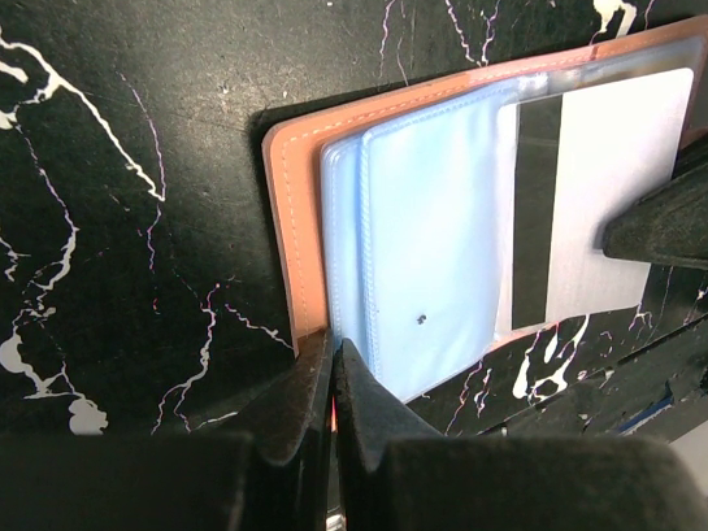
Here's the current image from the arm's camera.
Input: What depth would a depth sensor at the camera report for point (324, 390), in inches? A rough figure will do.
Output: 4
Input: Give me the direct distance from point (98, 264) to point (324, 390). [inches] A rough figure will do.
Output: 2
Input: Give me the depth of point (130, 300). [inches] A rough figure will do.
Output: 5
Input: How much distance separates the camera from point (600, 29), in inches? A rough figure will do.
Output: 6
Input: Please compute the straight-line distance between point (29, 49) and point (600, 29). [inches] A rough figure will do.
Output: 6
